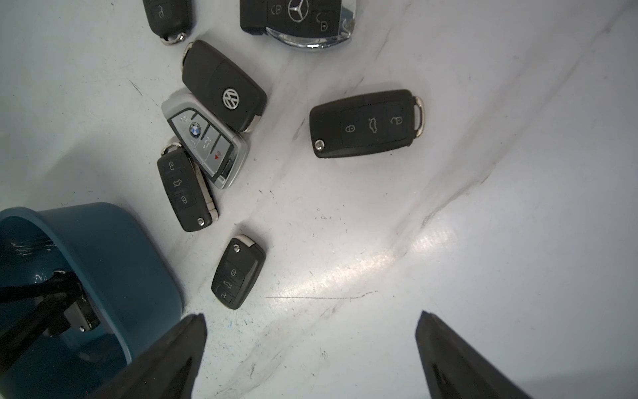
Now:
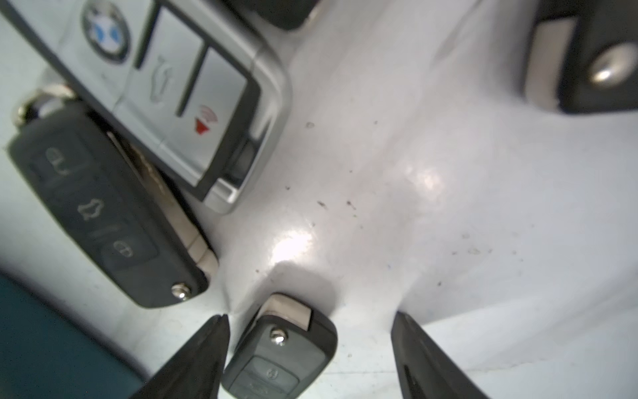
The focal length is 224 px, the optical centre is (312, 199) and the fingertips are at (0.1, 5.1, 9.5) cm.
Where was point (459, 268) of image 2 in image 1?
[319, 227]
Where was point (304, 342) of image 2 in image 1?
[247, 252]
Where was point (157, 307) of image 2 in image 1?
[191, 230]
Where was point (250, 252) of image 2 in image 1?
[232, 213]
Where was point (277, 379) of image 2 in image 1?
[235, 276]
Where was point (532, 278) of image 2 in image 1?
[352, 234]
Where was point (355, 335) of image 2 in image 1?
[280, 268]
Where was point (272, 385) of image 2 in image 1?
[233, 281]
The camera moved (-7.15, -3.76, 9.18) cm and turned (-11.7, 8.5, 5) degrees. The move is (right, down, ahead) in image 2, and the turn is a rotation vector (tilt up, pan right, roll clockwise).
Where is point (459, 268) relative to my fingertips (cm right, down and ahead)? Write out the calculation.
In image 1: (319, 227)
Lens distortion: small
Without the rotation = (319, 227) rotated by (11.7, -8.5, -5) degrees = (286, 182)
Parallax in x = 286 − 459 = -173 px
Pixels from centre = 286 − 312 = -26 px
Depth = (focal length × move right − pixels from centre × move ahead) ÷ parallax = (224 × (-7.15) − (-26) × 9.18) ÷ (-173) = (-1601.6 − (-238.68)) ÷ (-173) = -1362.92 ÷ (-173) = 7.9 cm
Right of the camera = (x − centre x) × depth ÷ focal length = (459 − 312) × 7.9 ÷ 224 = 5.2 cm
Down from the camera = (y − centre y) × depth ÷ focal length = (268 − 199) × 7.9 ÷ 224 = 2.4 cm
From the fingertips = (right, down, depth) − fingertips = (5.2, 2.4, 7.9) − (0.1, 5.1, 9.5) = (5.1, -2.7, -1.6) cm
Would the fingertips close on that exact spot? no
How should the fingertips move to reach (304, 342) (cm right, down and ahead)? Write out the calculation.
In image 1: (247, 252)
Lens distortion: small
Without the rotation = (247, 252) rotated by (11.7, -8.5, -5) degrees = (215, 214)
Parallax in y = 214 − 342 = -128 px
Pixels from centre = 214 − 199 = 15 px
Depth = (focal length × move down − pixels from centre × move ahead) ÷ parallax = (224 × (-3.76) − 15 × 9.18) ÷ (-128) = (-842.24 − 137.7) ÷ (-128) = -979.94 ÷ (-128) = 7.7 cm
Right of the camera ≈ -0.3 cm
Down from the camera ≈ 4.6 cm
From the fingertips = (right, down, depth) − fingertips = (-0.3, 4.6, 7.7) − (0.1, 5.1, 9.5) = (-0.4, -0.5, -1.8) cm
Would the fingertips close on that exact spot? maybe
